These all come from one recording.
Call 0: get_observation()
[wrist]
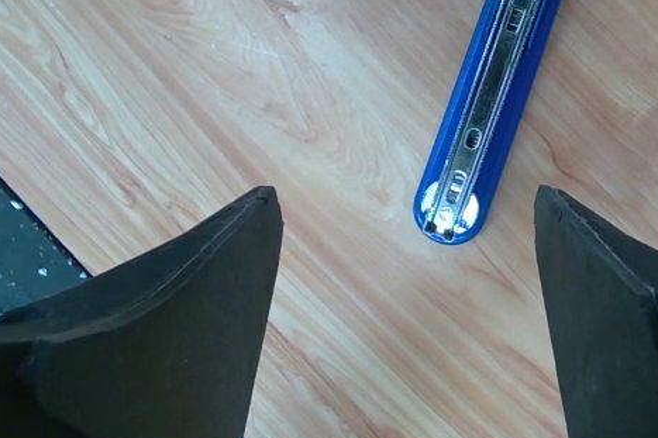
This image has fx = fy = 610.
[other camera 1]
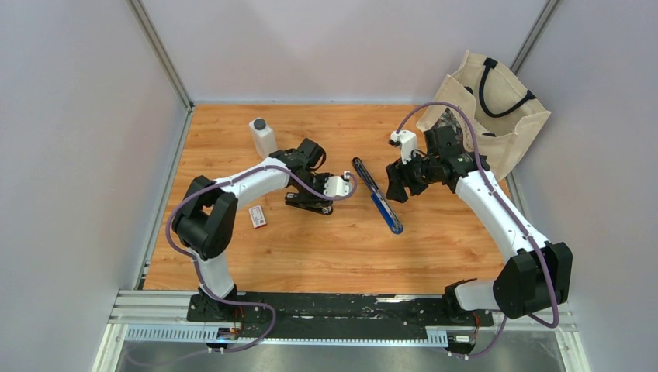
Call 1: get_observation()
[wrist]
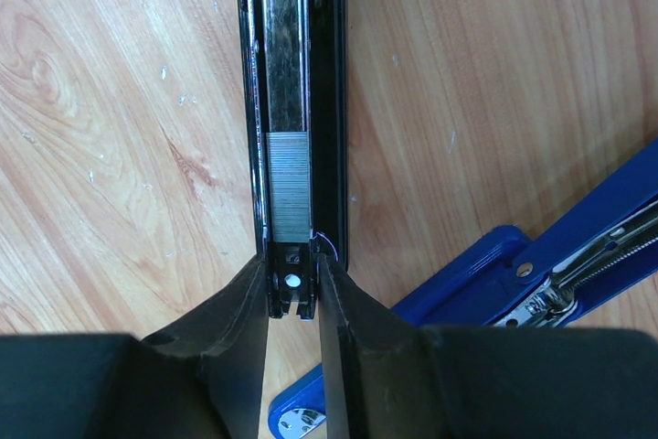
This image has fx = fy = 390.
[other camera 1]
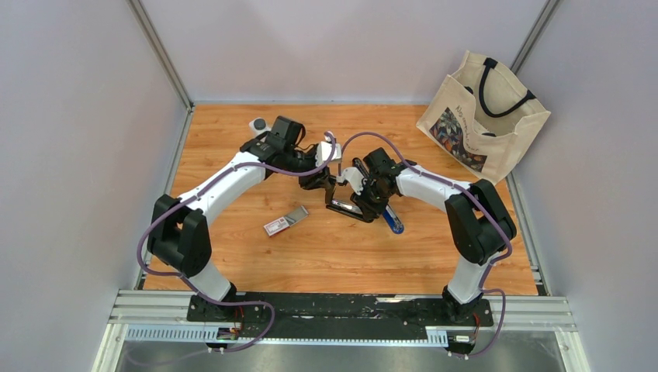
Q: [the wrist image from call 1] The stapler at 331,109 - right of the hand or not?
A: yes
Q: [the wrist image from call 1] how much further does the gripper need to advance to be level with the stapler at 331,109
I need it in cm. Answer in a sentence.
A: Ignoring sideways offset, the stapler at 331,109 is ahead of the fingertips along the gripper's axis by 2.2 centimetres.
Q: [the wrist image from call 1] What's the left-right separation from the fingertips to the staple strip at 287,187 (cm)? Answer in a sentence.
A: The sideways correction needed to align the end effector with the staple strip at 287,187 is 0.4 centimetres to the right.
